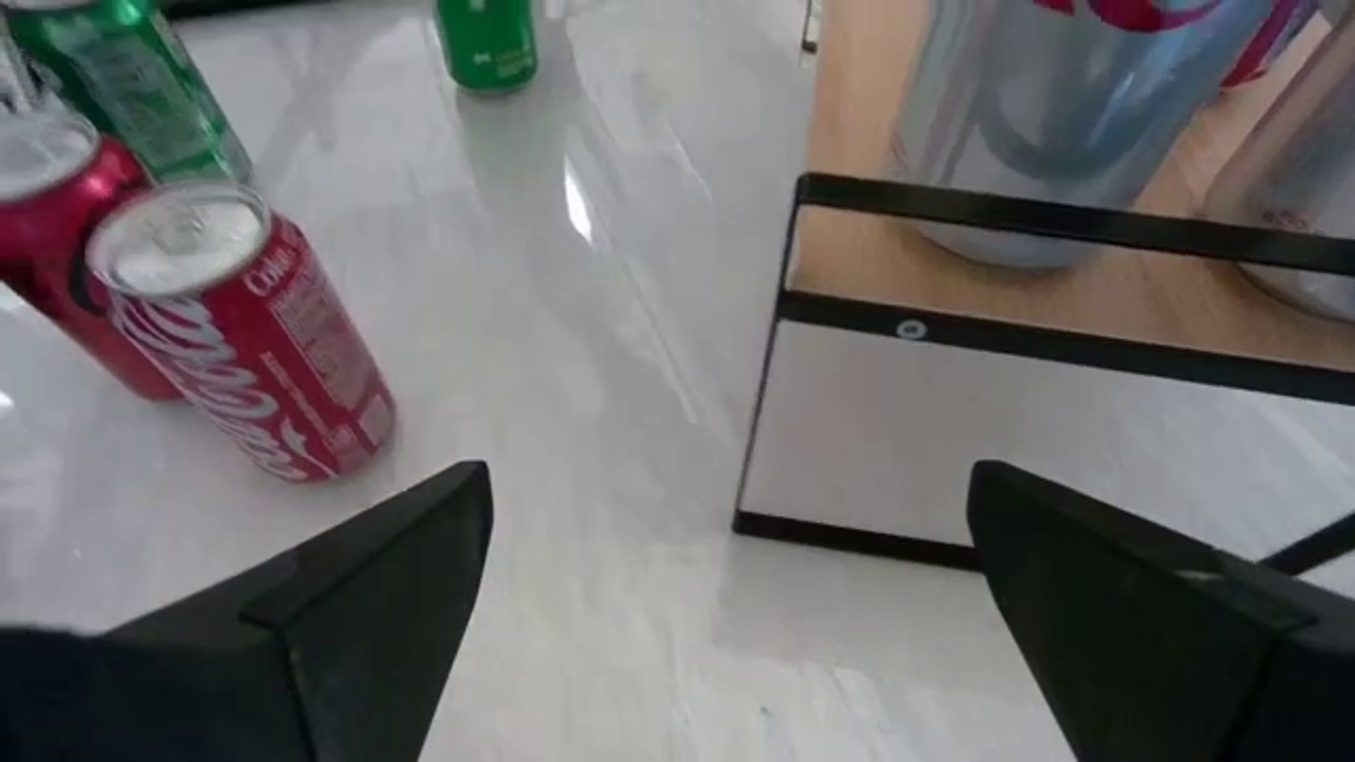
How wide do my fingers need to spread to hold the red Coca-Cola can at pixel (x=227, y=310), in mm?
66 millimetres.
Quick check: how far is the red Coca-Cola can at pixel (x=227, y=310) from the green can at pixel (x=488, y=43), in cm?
30.7 centimetres.
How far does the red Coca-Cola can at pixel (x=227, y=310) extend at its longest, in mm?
128 millimetres.
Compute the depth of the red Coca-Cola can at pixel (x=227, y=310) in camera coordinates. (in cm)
22.0 centimetres.
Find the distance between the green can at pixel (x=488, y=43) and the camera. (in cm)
45.2 centimetres.
